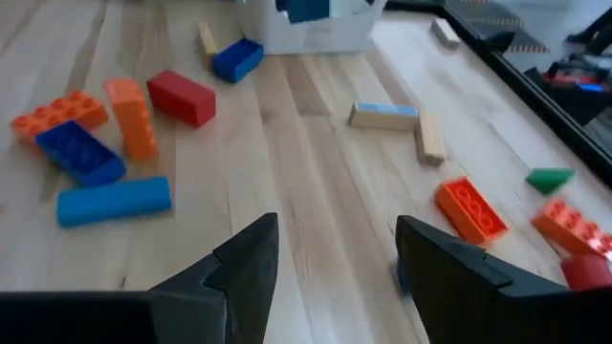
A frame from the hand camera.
[request] gripper aperture needed for the blue block seen at (73, 148) in m? Leave out the unit.
[reply] 0.034
[request] What's the physical length of the blue block seen at (73, 148) in m? Leave out the unit.
[reply] 0.068
[request] What depth does the camera see the blue block seen at (73, 148) at in m? Leave out the unit.
[reply] 0.247
